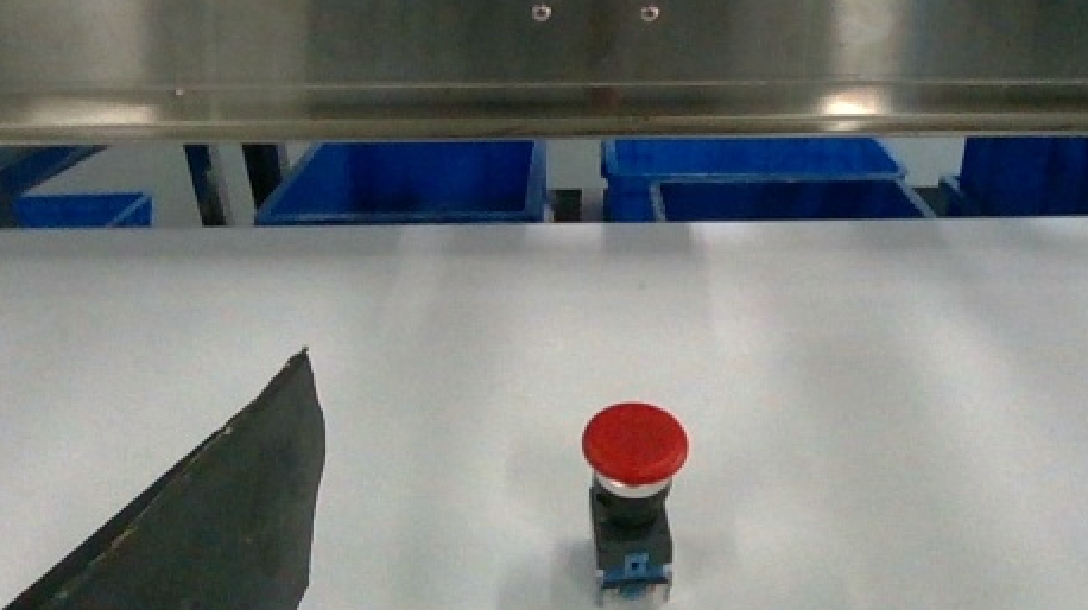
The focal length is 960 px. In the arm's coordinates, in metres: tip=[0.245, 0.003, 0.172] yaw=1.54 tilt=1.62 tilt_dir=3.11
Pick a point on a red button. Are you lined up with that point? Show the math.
Red button: at (633, 502)
Where the gripper would land if lowered vertically: below the image
Error right in the image ≈ 0.000 m
Error up in the image ≈ 0.177 m
Image right, in the arm's axes = (cos(yaw), sin(yaw)) = (cos(1.54), sin(1.54)) = (0.031, 1.000)
Image up, in the arm's axes = (-sin(yaw), cos(yaw)) = (-1.000, 0.031)
Move = error right * image right + error up * image up = 0.000 * (0.031, 1.000) + 0.177 * (-1.000, 0.031) = (-0.177, 0.005) m
Target = tip + move = (0.245, 0.003) + (-0.177, 0.005) = (0.068, 0.008) m
Length of the move = sqrt((-0.177)^2 + 0.005^2) = 0.177 m
Lined up (within 0.02 m)? 0.177 >= 0.02, so no
